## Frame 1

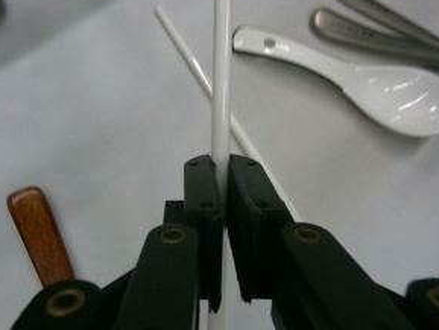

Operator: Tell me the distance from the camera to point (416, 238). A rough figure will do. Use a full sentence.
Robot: Measured from the camera, point (416, 238) is 0.20 metres away.
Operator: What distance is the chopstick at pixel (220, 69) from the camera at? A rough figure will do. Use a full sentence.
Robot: The depth at the chopstick at pixel (220, 69) is 0.09 metres.
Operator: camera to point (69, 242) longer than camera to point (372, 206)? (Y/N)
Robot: N
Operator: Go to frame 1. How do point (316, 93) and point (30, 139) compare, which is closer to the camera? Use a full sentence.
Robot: Measured from the camera, the closer of point (316, 93) and point (30, 139) is point (30, 139).
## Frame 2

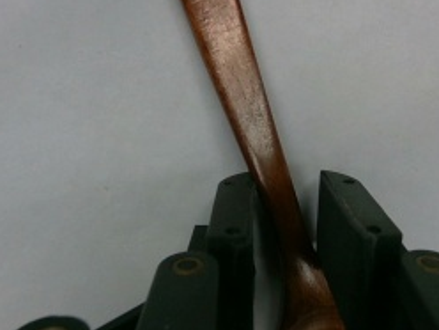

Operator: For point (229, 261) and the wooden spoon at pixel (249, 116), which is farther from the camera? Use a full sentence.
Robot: When point (229, 261) and the wooden spoon at pixel (249, 116) are compared by camera distance, the farther is the wooden spoon at pixel (249, 116).
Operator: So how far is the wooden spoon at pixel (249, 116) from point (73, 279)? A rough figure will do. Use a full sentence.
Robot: The distance separating the wooden spoon at pixel (249, 116) and point (73, 279) is roughly 0.07 metres.
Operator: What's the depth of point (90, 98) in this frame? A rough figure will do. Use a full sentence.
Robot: The distance from the camera to point (90, 98) is 0.11 metres.
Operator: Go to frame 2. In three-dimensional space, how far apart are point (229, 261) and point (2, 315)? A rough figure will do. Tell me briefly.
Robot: Straight-line distance, point (229, 261) to point (2, 315): 0.07 metres.
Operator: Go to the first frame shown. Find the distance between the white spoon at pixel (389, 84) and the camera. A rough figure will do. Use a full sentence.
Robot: Along the camera's viewing axis, the white spoon at pixel (389, 84) is 0.20 metres out.
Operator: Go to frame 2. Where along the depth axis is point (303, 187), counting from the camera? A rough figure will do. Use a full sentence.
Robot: The distance from the camera to point (303, 187) is 0.10 metres.
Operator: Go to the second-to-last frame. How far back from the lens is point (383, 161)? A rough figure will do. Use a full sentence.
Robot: Looking through the camera, point (383, 161) is about 0.21 metres away.
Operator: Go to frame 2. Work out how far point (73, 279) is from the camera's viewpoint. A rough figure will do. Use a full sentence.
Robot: The camera sees point (73, 279) at a depth of 0.11 metres.
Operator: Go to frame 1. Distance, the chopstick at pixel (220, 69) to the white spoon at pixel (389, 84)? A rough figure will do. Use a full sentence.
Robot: A straight line from the chopstick at pixel (220, 69) to the white spoon at pixel (389, 84) would be 0.15 metres long.
